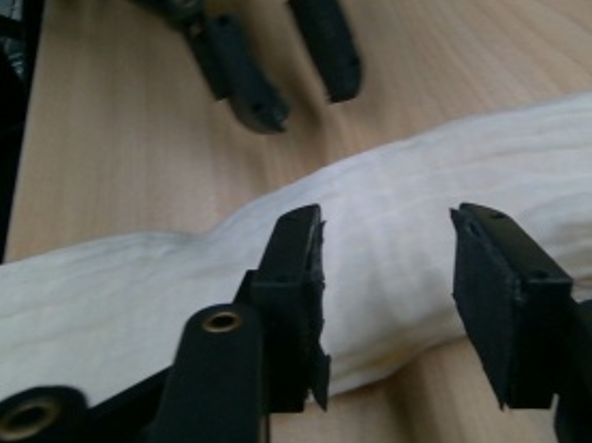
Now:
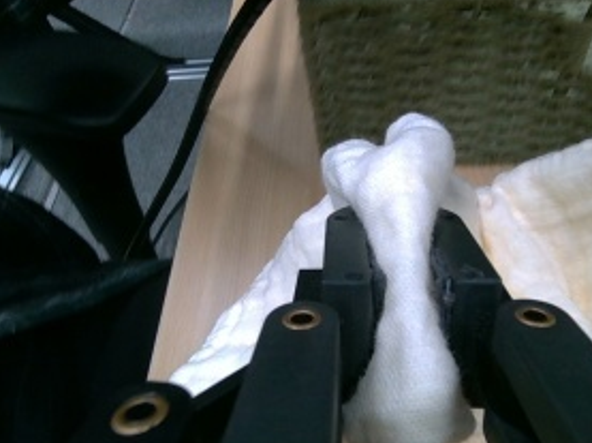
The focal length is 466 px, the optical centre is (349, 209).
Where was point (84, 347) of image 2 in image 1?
out of view
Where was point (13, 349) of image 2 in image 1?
out of view
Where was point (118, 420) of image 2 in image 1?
on the gripper
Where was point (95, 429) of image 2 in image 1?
on the gripper
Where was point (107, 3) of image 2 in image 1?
out of view
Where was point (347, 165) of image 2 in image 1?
moved
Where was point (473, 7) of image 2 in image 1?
out of view
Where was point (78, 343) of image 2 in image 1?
out of view
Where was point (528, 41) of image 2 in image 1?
out of view
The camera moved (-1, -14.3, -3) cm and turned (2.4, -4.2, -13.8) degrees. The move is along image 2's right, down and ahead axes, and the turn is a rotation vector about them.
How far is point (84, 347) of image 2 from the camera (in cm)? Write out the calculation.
Match in image 1: out of view, so can't triangulate
Depth by eye ≈ 31.7 cm
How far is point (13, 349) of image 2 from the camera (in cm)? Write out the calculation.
Match in image 1: out of view, so can't triangulate
Depth by eye ≈ 28.9 cm
